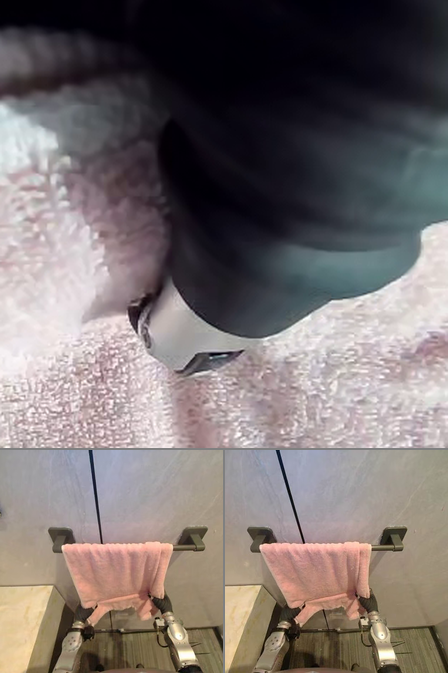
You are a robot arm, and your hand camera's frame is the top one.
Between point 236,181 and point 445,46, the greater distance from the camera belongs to point 236,181.
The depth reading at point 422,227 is 7.1 centimetres.
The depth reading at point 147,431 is 11.8 centimetres.
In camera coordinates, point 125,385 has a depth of 11.8 centimetres.
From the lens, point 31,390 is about 11.6 centimetres away.
